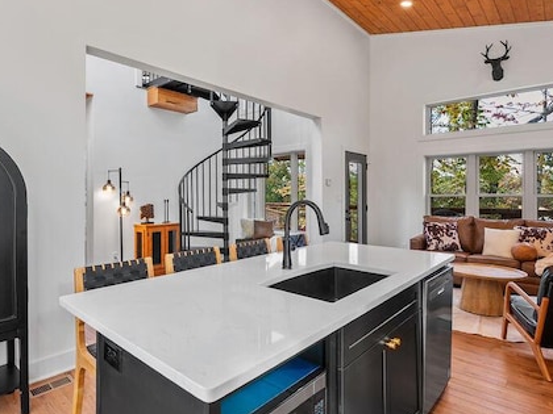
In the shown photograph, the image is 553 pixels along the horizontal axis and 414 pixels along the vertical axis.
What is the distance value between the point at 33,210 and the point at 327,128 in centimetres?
445

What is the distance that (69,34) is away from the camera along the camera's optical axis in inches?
102

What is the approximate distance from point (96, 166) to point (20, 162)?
303 centimetres

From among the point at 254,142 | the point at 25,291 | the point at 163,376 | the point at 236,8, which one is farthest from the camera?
the point at 254,142

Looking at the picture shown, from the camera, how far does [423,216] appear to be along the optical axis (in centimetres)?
680

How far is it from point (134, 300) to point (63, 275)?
1588 millimetres

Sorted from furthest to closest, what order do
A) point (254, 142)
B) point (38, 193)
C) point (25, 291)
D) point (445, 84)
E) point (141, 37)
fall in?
point (445, 84) > point (254, 142) > point (141, 37) > point (38, 193) > point (25, 291)

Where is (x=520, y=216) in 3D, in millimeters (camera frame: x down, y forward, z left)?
(126, 6200, -3726)

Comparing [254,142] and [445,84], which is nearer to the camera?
[254,142]

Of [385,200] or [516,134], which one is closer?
[516,134]

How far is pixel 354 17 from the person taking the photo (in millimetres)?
6142

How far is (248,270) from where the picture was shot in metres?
2.05

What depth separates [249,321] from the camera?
1.25 m

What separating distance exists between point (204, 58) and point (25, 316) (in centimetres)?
283

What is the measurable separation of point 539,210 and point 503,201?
0.46 m

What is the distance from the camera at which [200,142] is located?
6.86m

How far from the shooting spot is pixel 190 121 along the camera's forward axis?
6.67 metres

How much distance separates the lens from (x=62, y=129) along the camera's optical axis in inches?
102

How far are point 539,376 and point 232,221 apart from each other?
5.63 meters

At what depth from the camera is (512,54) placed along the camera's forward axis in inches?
238

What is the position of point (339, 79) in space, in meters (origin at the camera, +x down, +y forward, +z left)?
(-2.11, 6.15, -1.00)

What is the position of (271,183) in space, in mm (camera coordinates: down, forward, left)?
(-521, 7979, 135)
